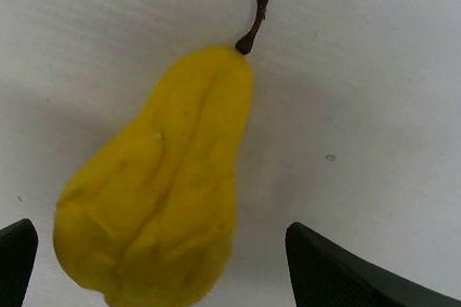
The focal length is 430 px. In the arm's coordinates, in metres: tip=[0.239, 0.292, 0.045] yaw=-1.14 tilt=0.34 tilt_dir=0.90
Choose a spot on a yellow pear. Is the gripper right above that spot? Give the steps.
Yellow pear: pixel (145, 215)
Spot straight below the gripper: (159, 228)
Gap right in the picture ≈ 0.000 m
Gap up in the picture ≈ 0.022 m
Picture right, in the arm's axes = (cos(yaw), sin(yaw)) = (cos(-1.14), sin(-1.14)) = (0.418, -0.909)
Picture up, in the arm's axes = (-sin(yaw), cos(yaw)) = (0.909, 0.418)
Move = gap right * picture right + gap up * picture up = 0.000 * (0.418, -0.909) + 0.022 * (0.909, 0.418) = (0.020, 0.009) m
Target = tip + move = (0.239, 0.292) + (0.020, 0.009) = (0.259, 0.301) m
Length of the move = sqrt(0.020^2 + 0.009^2) = 0.022 m
Lined up (within 0.02 m)? 0.022 >= 0.02, so no
